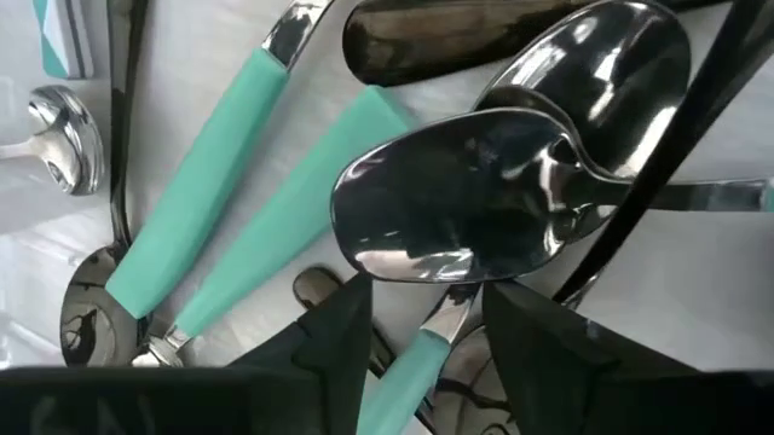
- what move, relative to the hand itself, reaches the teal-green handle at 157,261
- Left by 8.4 centimetres / up by 0.0 centimetres / forward by 1.4 centimetres
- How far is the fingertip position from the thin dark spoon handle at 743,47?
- 8.0 centimetres
